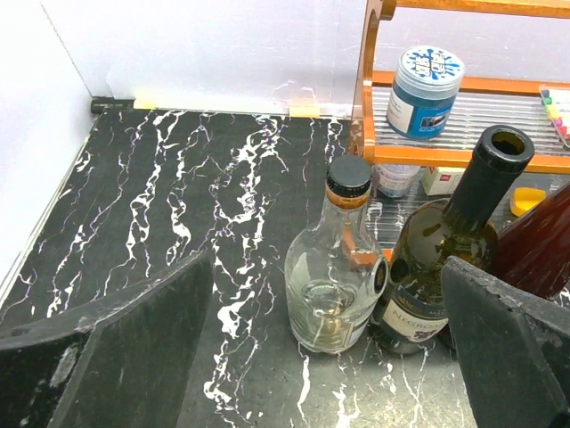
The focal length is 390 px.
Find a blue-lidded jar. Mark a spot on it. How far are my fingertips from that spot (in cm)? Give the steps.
Where the fingertips would meet: at (324, 263), depth: about 14.9 cm
Blue-lidded jar: at (430, 69), depth: about 36.1 cm
Forward = object depth - fingertip depth = 36.1 - 14.9 = 21.2 cm
Right of the fingertips: about 9.7 cm
Down from the fingertips: about -15.7 cm
Total distance = sqrt(forward^2 + right^2 + down^2) = sqrt(21.2^2 + 9.7^2 + (-15.7)^2) = 28.1 cm
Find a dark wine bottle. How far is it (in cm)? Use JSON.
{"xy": [546, 241], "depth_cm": 27.5}
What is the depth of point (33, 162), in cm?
52.1
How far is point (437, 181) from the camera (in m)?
0.505
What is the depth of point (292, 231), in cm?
51.0
